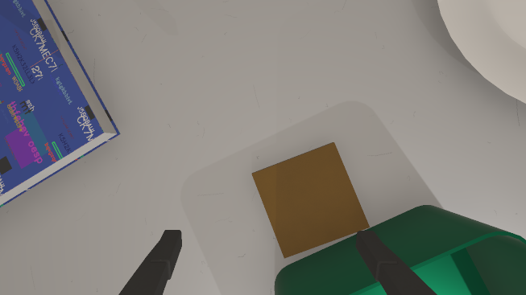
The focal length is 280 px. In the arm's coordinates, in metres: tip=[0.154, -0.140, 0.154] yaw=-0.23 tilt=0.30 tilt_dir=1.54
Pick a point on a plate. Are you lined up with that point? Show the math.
Plate: pixel (517, 13)
Spot straight below the gripper: (265, 196)
Gap right in the picture ≈ 0.196 m
Gap up in the picture ≈ 0.144 m
Picture right, in the arm's axes = (cos(yaw), sin(yaw)) = (cos(-0.23), sin(-0.23)) = (0.974, -0.228)
Picture up, in the arm's axes = (-sin(yaw), cos(yaw)) = (0.228, 0.974)
Move = gap right * picture right + gap up * picture up = 0.196 * (0.974, -0.228) + 0.144 * (0.228, 0.974) = (0.224, 0.096) m
Target = tip + move = (0.154, -0.140) + (0.224, 0.096) = (0.378, -0.044) m
Length of the move = sqrt(0.224^2 + 0.096^2) = 0.244 m
Lined up (within 0.02 m)? 0.244 >= 0.02, so no
